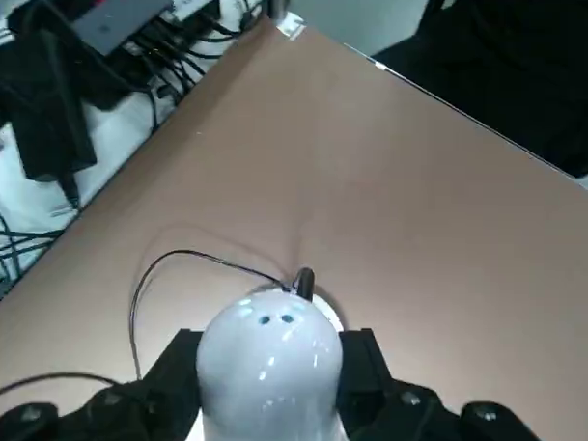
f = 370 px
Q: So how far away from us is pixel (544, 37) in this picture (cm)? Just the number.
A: 75.5
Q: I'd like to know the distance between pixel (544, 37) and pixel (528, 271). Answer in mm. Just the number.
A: 526
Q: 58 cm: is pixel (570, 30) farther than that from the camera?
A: Yes
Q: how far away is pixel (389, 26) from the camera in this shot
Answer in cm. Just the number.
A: 164.0
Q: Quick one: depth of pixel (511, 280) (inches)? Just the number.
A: 21.1
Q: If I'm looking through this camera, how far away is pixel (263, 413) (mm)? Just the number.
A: 106
